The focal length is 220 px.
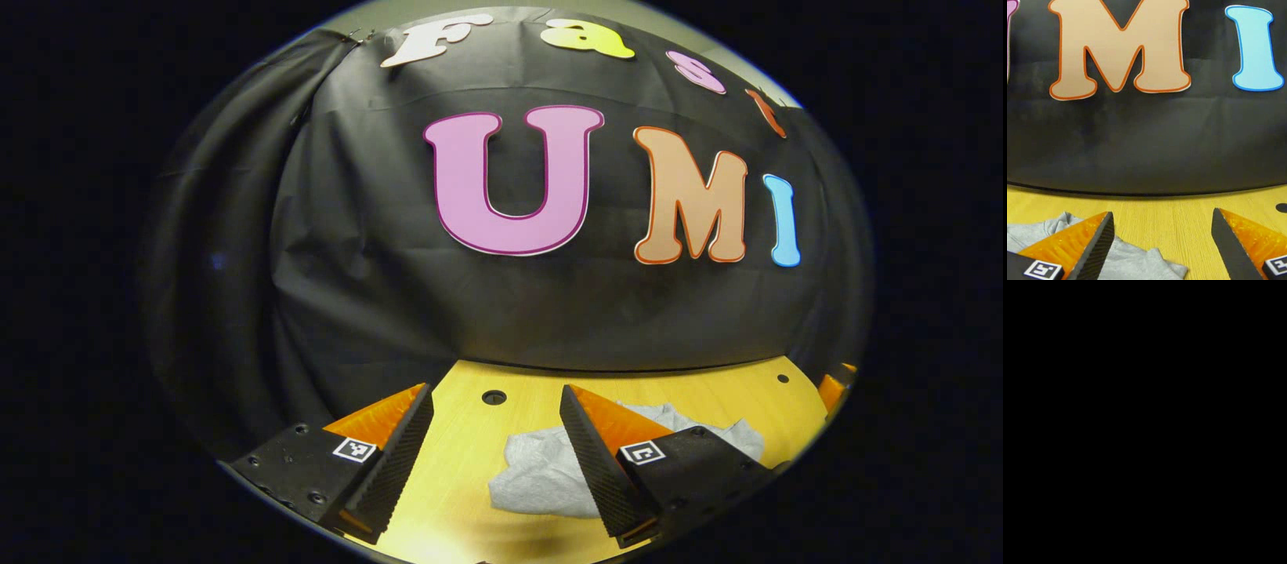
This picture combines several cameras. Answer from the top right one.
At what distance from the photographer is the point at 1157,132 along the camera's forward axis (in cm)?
52.4

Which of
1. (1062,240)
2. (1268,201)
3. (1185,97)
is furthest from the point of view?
(1268,201)

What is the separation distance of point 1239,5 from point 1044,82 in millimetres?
577

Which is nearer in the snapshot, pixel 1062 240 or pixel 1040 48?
pixel 1062 240

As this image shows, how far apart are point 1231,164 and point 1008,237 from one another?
0.633 meters

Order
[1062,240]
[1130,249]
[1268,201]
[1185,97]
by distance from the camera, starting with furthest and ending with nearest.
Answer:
[1268,201]
[1185,97]
[1130,249]
[1062,240]

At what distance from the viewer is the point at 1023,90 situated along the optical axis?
457 mm

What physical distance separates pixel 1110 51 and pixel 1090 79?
0.089 metres

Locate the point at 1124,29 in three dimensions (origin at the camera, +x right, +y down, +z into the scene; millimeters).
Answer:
(-57, -293, 434)

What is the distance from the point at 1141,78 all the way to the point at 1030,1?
0.397 metres

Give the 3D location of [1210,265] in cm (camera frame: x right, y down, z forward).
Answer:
(12.9, 30.5, 36.3)

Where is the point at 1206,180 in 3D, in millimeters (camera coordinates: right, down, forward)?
(167, 132, 573)

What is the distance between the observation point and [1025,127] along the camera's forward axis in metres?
0.494

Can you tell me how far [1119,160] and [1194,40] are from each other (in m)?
0.398

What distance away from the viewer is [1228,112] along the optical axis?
51.2 cm

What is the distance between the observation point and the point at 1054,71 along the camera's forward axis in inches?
17.78

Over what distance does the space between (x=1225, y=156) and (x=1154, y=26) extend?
424mm

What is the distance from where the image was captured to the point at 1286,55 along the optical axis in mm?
477

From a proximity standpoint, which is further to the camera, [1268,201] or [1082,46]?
[1268,201]

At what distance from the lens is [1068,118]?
498mm

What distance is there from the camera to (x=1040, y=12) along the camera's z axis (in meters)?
0.392

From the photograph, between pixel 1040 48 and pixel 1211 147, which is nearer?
pixel 1040 48

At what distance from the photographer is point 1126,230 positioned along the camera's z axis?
0.506m
